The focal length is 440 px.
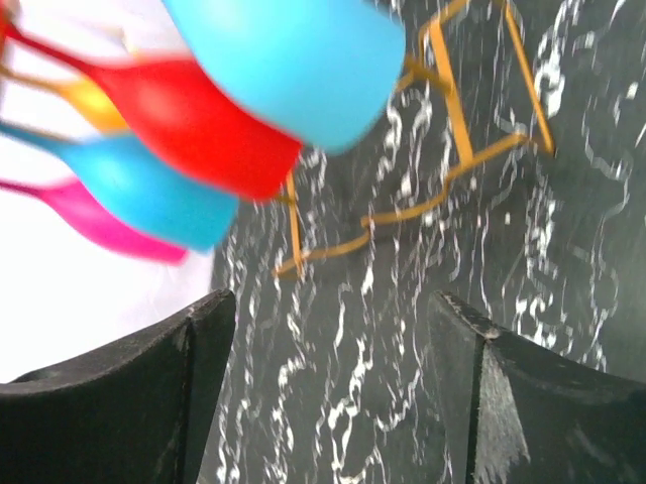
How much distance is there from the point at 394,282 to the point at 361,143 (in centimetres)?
17.3

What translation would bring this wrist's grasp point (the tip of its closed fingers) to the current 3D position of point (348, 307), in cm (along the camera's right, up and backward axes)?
(2.8, -5.5, -34.6)

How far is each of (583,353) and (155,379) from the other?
30.8cm

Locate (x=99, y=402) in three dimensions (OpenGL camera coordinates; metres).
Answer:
(-0.035, -0.025, -0.070)

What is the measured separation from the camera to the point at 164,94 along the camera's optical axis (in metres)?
0.252

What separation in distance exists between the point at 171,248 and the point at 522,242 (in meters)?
0.299

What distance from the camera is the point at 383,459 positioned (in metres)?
0.427

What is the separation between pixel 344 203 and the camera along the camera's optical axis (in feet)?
1.715

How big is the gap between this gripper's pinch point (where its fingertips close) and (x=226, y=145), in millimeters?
151

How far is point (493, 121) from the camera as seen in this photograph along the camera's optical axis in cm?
38.1

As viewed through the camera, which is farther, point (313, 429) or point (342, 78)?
point (313, 429)

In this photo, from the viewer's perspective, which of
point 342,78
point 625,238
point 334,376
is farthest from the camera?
point 334,376

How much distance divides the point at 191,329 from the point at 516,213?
12.37 inches

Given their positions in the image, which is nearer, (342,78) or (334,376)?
(342,78)

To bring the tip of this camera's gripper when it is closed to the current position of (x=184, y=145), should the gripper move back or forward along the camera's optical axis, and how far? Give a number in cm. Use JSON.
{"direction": "forward", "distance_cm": 11.4}

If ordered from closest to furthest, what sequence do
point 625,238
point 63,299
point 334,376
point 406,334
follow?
point 625,238, point 406,334, point 334,376, point 63,299

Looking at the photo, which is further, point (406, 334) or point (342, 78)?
point (406, 334)

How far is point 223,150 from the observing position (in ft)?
0.874

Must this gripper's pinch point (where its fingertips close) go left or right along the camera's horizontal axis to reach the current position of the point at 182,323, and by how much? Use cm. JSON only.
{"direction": "left", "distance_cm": 3.7}

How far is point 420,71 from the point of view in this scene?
340 millimetres

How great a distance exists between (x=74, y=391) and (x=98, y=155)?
0.276m

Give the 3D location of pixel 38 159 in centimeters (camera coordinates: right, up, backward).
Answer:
(-40.2, 11.7, -64.5)

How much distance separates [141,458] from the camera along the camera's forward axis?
0.083 meters

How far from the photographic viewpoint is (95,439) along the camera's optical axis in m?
0.069

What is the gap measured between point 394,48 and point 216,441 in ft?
2.145

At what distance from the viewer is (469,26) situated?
0.415 meters

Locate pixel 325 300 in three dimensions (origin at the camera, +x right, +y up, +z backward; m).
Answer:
(0.004, -0.071, -0.528)
